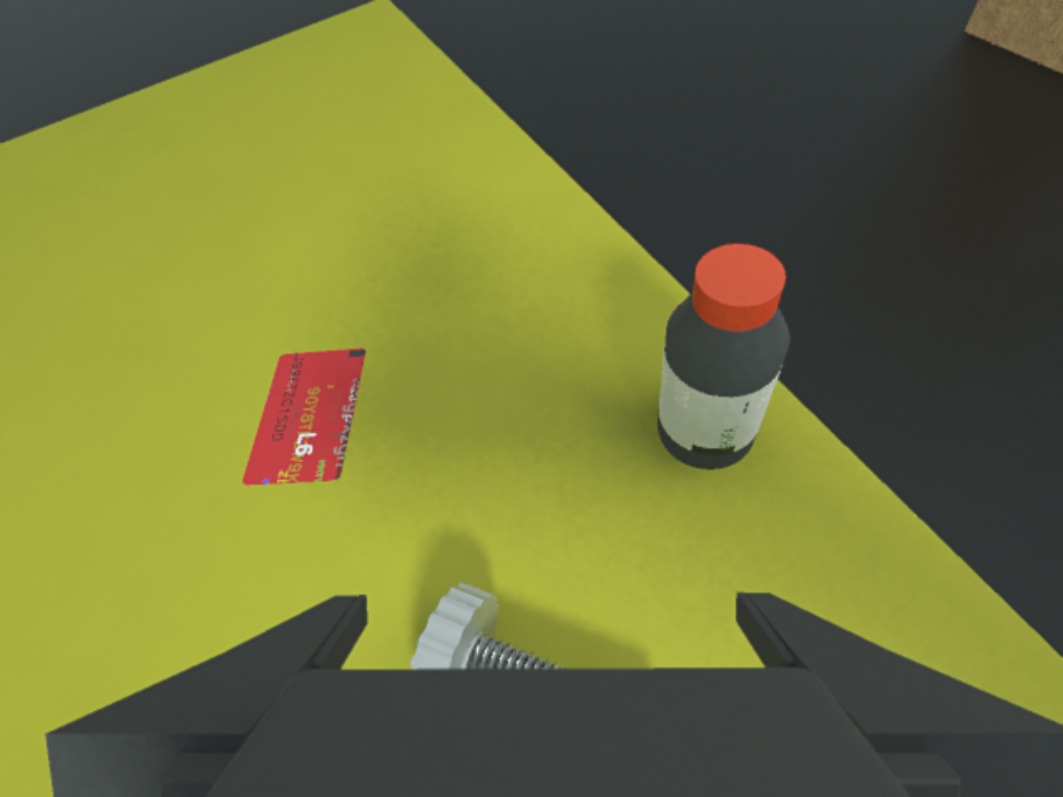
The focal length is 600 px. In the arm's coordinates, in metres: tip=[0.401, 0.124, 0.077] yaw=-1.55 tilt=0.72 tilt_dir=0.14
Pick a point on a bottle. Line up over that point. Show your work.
Bottle: pixel (723, 357)
Going straight down, the gripper lands at: (579, 681)
Offset right in the image ≈ 0.061 m
Offset up in the image ≈ 0.096 m
Image right, in the arm's axes = (cos(yaw), sin(yaw)) = (cos(-1.55), sin(-1.55)) = (0.021, -1.000)
Image up, in the arm's axes = (-sin(yaw), cos(yaw)) = (1.000, 0.021)
Move = offset right · image right + offset up · image up = 0.061 · (0.021, -1.000) + 0.096 · (1.000, 0.021) = (0.097, -0.059) m
New position = tip + move = (0.401, 0.124) + (0.097, -0.059) = (0.498, 0.065) m
Length of the move = √(0.097² + (-0.059)²) = 0.114 m
Lined up before the move (within 0.02 m)? 0.114 ≥ 0.02, so no
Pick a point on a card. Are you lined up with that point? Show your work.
Card: pixel (306, 419)
Going straight down, the gripper lands at: (579, 681)
Offset right in the image ≈ -0.146 m
Offset up in the image ≈ 0.134 m
Image right, in the arm's axes = (cos(yaw), sin(yaw)) = (cos(-1.55), sin(-1.55)) = (0.021, -1.000)
Image up, in the arm's axes = (-sin(yaw), cos(yaw)) = (1.000, 0.021)
Move = offset right · image right + offset up · image up = -0.146 · (0.021, -1.000) + 0.134 · (1.000, 0.021) = (0.131, 0.149) m
New position = tip + move = (0.401, 0.124) + (0.131, 0.149) = (0.532, 0.273) m
Length of the move = √(0.131² + 0.149²) = 0.198 m
Lined up (within 0.02 m)? 0.198 ≥ 0.02, so no
